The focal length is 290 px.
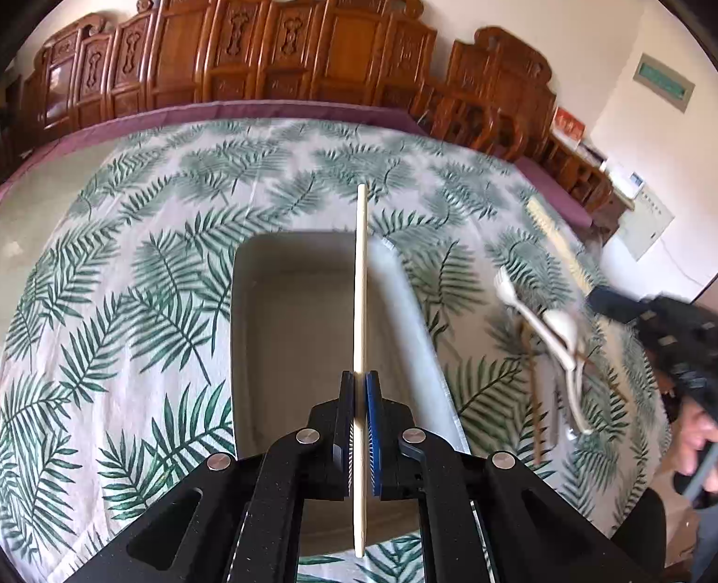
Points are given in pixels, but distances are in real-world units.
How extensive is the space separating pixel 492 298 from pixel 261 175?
0.330m

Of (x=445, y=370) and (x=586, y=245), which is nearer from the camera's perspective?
(x=445, y=370)

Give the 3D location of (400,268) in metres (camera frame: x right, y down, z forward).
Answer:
(0.031, -0.017, 0.213)

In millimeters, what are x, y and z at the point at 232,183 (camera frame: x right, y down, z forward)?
(-162, -141, 325)

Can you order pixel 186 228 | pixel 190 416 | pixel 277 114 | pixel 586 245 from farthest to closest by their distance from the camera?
pixel 586 245 > pixel 277 114 > pixel 186 228 > pixel 190 416

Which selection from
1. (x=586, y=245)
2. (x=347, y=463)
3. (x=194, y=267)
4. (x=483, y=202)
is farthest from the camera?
(x=586, y=245)

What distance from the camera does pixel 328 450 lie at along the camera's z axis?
2.88 inches

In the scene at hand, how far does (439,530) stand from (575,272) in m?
0.527

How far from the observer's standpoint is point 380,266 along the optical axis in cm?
23.9

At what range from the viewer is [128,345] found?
0.173 meters

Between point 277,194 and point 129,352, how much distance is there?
242mm

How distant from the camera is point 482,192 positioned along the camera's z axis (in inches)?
18.76

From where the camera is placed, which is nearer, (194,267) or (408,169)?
(194,267)

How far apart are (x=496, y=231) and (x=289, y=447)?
0.421m

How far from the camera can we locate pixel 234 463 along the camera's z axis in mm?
63

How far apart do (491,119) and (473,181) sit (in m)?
0.344

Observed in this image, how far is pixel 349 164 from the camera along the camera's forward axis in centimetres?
41.2

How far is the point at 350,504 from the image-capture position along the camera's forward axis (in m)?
0.148

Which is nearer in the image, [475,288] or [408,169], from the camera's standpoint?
[475,288]

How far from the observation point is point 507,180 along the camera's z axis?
571mm

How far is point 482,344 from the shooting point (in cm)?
25.5

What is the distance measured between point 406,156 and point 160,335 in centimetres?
48.2

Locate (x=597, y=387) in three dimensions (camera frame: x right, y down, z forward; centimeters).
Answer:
(30.6, 11.7, 25.7)
